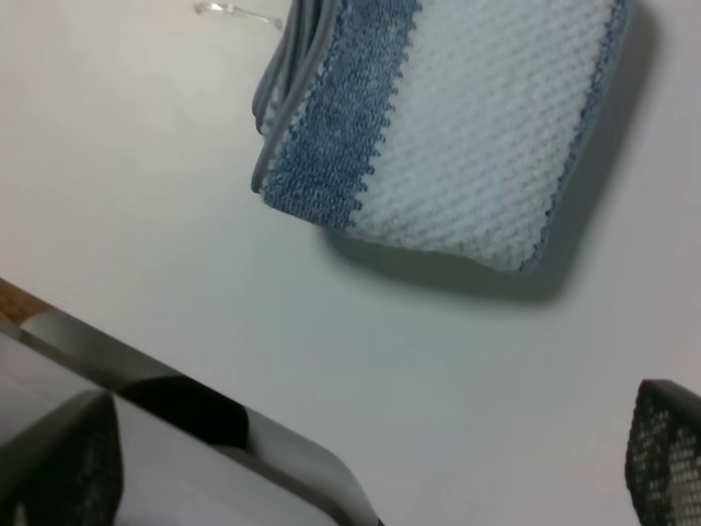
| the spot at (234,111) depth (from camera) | 40.8 cm |
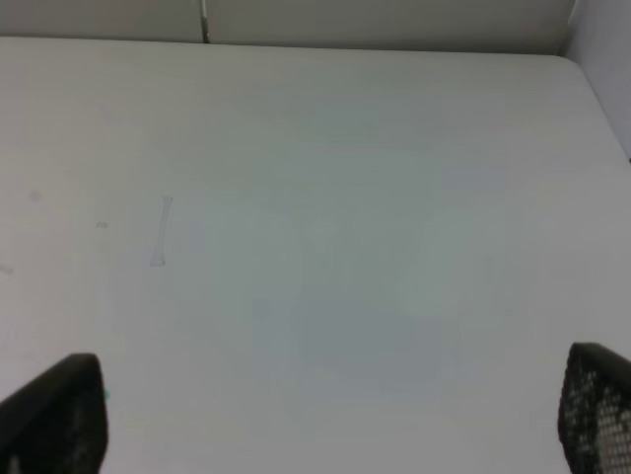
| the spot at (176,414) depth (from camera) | 38.5 cm |
